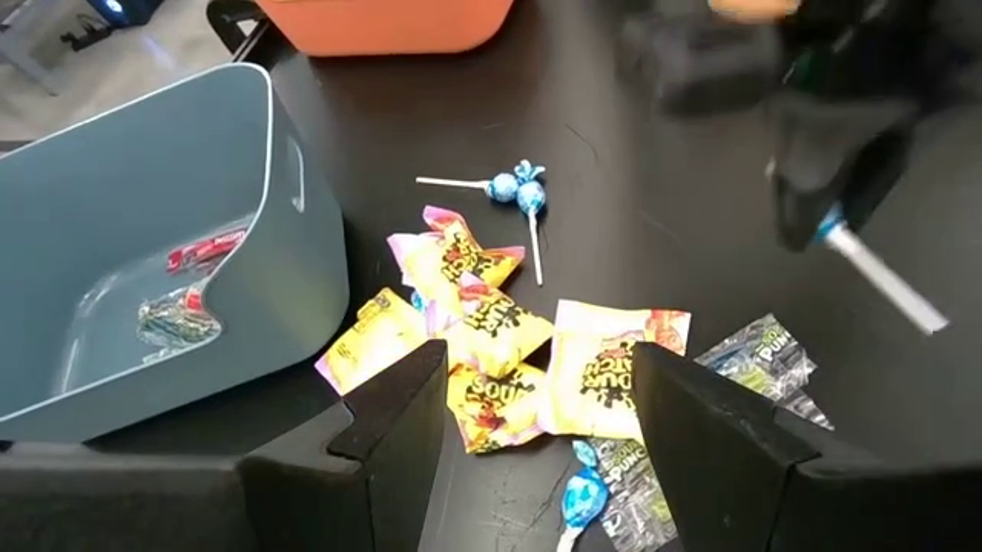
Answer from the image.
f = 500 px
tool-frame move to the blue-grey bin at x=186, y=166: 25cm left; 1cm up; 29cm forward.
forward fingertip travel left to the small blue-wrapped lollipop at x=530, y=190: 25cm.
